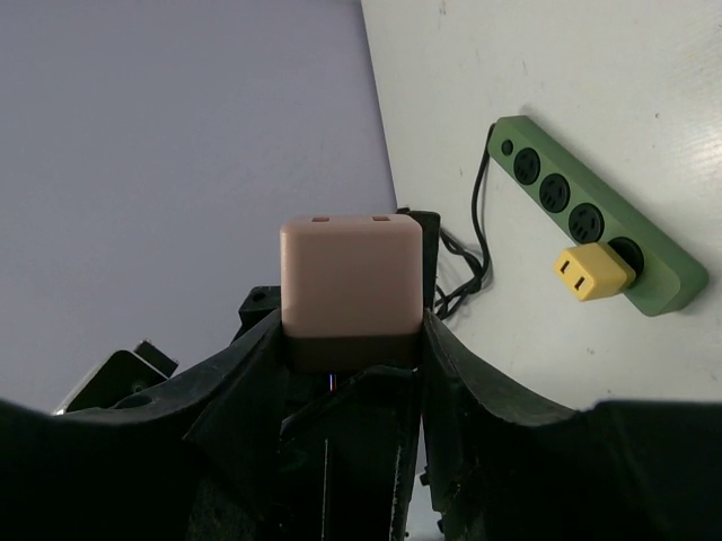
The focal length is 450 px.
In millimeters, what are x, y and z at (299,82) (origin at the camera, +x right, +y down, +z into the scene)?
(-123, -326, 774)

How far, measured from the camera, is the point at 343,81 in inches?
31.58

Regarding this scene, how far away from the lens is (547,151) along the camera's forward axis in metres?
0.42

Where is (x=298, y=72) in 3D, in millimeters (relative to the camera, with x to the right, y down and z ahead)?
(-125, -345, 775)

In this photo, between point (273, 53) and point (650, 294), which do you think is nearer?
point (650, 294)

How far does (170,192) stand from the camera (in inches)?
27.11

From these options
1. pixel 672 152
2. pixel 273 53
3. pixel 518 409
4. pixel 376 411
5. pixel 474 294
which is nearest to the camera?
pixel 518 409

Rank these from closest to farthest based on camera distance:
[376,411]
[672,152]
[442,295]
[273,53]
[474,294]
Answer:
[376,411] → [672,152] → [474,294] → [442,295] → [273,53]

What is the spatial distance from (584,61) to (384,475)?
0.40 m

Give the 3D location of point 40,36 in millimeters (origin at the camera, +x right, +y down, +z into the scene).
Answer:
(-483, -340, 643)

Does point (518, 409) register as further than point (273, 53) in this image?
No

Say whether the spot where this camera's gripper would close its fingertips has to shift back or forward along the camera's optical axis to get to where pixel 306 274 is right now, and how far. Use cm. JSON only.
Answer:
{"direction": "back", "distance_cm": 2.4}

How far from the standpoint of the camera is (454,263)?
25.73 inches

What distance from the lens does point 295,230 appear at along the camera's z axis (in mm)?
123

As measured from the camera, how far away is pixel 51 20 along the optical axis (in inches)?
25.56

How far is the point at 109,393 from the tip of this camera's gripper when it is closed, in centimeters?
12.9

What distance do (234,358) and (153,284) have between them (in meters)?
0.64

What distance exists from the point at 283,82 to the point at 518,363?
23.36 inches

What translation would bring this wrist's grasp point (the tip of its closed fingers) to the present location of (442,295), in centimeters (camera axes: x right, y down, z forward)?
(11.5, 2.3, 51.7)

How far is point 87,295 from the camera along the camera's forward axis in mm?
636

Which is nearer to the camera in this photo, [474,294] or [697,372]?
[697,372]

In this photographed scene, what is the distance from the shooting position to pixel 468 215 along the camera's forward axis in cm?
59.8

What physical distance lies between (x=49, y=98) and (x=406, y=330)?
0.75 meters

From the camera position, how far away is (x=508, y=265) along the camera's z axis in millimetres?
536

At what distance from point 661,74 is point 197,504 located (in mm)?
404

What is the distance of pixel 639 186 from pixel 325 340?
0.34 meters

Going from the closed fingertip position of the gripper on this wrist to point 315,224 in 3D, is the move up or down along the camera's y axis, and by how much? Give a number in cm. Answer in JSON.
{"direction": "up", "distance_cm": 3.1}
